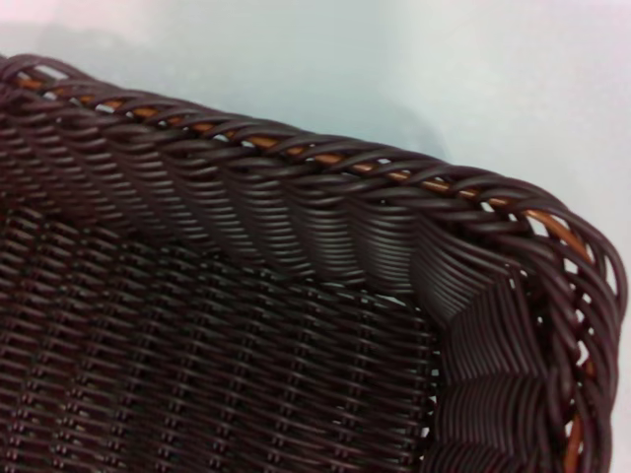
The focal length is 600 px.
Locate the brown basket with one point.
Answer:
[297,286]

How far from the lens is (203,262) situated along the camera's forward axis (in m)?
0.26
